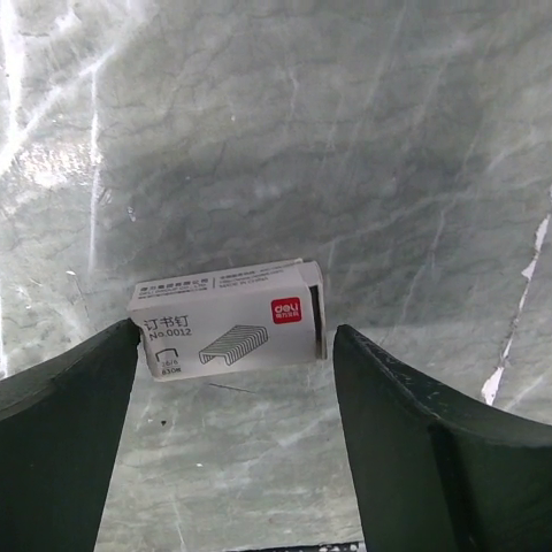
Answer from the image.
Measured at the fingertips, my distance to the white staple box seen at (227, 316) is 0.7 inches.
